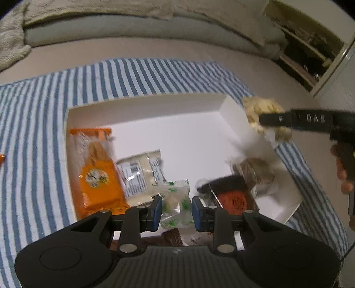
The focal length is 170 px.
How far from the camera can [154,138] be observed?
0.274 metres

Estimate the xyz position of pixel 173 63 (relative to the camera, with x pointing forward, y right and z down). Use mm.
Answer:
(450, -13, -309)

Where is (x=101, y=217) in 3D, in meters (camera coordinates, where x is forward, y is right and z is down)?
(0.084, -0.044, 0.032)

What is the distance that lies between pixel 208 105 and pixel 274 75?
900mm

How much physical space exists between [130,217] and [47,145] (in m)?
0.232

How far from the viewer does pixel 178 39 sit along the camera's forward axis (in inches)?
27.12

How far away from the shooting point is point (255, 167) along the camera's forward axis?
25.3 centimetres

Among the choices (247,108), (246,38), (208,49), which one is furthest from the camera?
(246,38)

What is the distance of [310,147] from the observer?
46.7 cm

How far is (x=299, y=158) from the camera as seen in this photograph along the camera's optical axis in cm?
35.9

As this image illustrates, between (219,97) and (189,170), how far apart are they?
0.629 ft

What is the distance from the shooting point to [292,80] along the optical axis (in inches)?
38.27

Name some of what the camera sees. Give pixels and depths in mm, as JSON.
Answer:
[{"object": "white labelled packet", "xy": [142, 175], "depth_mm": 203}, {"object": "dark red-brown packet", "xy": [233, 197], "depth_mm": 212}, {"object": "brown snack", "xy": [253, 170], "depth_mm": 248}, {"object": "orange packet", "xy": [97, 175], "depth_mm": 180}, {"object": "white open box", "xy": [142, 104], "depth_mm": 268}]

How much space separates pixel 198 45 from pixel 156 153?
776 millimetres

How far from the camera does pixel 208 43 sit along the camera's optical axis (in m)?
0.780

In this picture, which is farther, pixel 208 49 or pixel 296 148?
pixel 208 49

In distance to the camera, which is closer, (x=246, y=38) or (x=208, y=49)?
(x=208, y=49)

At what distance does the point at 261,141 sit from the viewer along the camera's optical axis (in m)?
0.298
